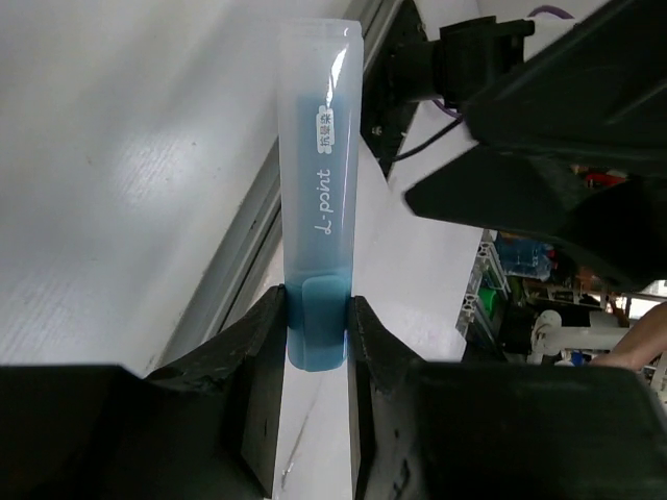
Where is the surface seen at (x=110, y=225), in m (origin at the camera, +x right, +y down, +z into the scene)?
(-0.138, -0.017, 0.252)

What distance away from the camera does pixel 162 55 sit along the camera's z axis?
26.5cm

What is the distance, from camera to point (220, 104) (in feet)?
1.00

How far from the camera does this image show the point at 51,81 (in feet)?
0.71

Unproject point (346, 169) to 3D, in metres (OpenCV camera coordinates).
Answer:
(0.004, -0.024, 0.118)

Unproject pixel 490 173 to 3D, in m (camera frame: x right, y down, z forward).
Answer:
(0.072, -0.037, 0.187)

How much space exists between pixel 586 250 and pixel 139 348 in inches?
10.69

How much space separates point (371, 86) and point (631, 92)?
382mm

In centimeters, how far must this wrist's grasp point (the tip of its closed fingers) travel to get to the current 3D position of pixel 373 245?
36.4

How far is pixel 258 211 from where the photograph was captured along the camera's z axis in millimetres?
351

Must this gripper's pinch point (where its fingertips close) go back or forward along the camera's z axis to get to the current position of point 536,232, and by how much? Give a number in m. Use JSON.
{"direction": "forward", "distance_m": 0.034}

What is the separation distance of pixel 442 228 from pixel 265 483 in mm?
618

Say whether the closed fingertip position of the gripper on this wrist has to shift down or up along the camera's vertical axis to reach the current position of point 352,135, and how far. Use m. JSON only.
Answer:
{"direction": "up", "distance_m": 0.050}

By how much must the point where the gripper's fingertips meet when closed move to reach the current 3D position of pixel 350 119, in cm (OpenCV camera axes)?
(1.1, -5.4, -3.7)

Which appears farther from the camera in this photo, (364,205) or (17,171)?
(364,205)

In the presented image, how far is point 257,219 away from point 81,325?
0.15 metres

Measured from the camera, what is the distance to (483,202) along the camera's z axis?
185 mm

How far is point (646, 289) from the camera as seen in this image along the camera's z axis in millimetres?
184

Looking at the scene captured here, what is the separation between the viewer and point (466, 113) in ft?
0.32

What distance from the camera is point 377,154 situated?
0.48 m

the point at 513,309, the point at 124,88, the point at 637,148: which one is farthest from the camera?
the point at 513,309

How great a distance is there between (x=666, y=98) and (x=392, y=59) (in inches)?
15.89

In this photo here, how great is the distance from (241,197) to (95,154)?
4.51 inches

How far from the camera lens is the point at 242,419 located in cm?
7.5

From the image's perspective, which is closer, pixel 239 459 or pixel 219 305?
pixel 239 459

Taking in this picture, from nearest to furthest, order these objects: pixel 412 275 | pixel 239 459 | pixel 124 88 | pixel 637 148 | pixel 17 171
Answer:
pixel 239 459 → pixel 637 148 → pixel 17 171 → pixel 124 88 → pixel 412 275

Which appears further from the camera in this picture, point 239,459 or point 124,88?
point 124,88
